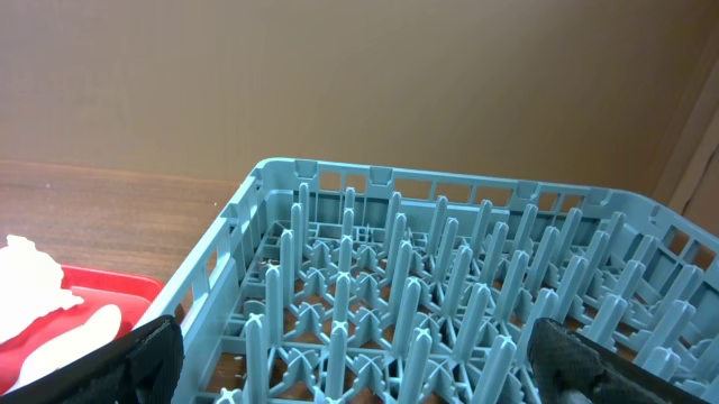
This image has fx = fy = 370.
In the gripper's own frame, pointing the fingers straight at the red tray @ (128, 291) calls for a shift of 8.8 inches to the left and 6.1 inches down.
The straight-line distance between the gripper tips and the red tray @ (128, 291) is 13.6 inches.
